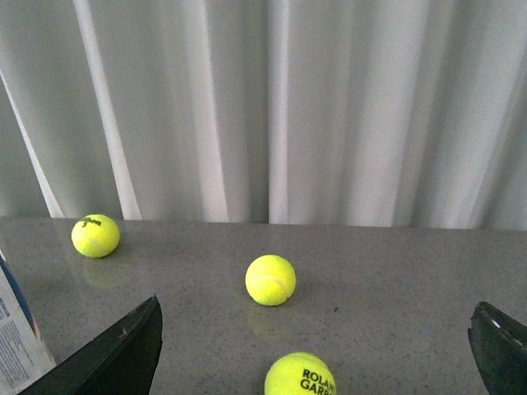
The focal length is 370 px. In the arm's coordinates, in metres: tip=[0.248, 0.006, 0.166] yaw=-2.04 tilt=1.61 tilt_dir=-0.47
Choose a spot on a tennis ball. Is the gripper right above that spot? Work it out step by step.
Tennis ball: at (301, 391)
Going straight down, the gripper lands: below the image
Offset right in the image ≈ 0.003 m
Offset up in the image ≈ 0.142 m
Image right, in the arm's axes = (cos(yaw), sin(yaw)) = (cos(-2.04), sin(-2.04)) = (-0.452, -0.892)
Image up, in the arm's axes = (-sin(yaw), cos(yaw)) = (0.892, -0.452)
Move = offset right × image right + offset up × image up = 0.003 × (-0.452, -0.892) + 0.142 × (0.892, -0.452) = (0.125, -0.067) m
New position = tip + move = (0.248, 0.006) + (0.125, -0.067) = (0.373, -0.061) m
Distance to move = √(0.125² + (-0.067)²) = 0.142 m
Lined up (within 0.02 m)? 0.142 ≥ 0.02, so no
